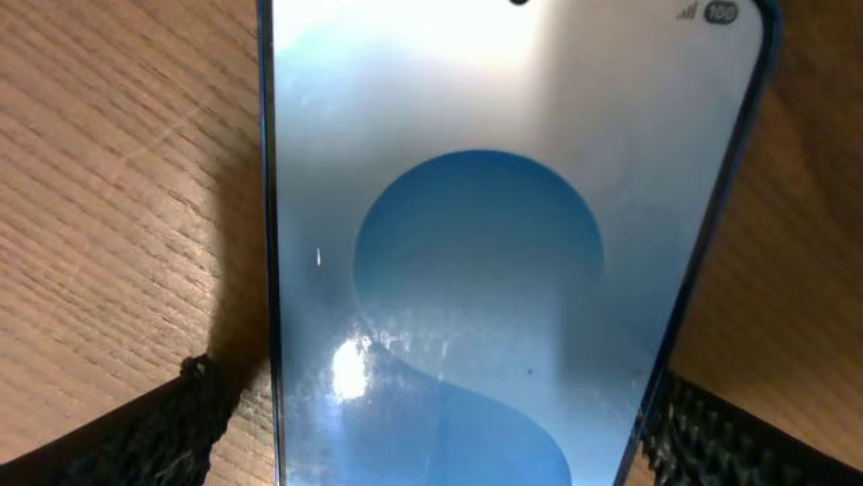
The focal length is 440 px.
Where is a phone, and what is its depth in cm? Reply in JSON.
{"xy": [504, 135], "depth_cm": 7.5}
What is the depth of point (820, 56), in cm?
7.1
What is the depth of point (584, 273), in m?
0.08
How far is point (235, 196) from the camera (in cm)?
8.3
